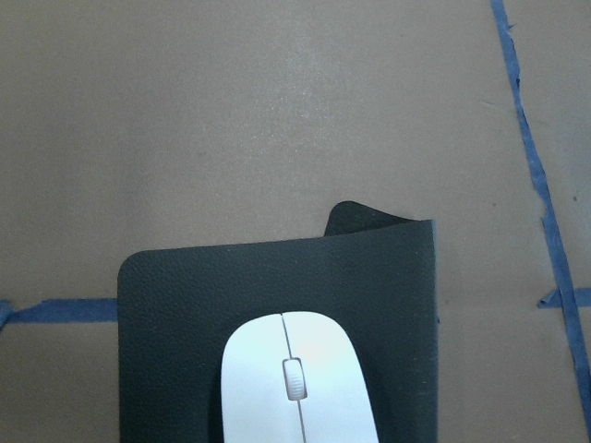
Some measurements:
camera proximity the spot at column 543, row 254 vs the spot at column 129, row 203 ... the spot at column 129, row 203
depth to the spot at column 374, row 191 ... 228 millimeters
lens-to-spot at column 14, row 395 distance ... 167 millimeters
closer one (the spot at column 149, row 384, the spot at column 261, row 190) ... the spot at column 149, row 384
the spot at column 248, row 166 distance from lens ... 219 millimeters
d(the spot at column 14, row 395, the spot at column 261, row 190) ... 135 millimeters
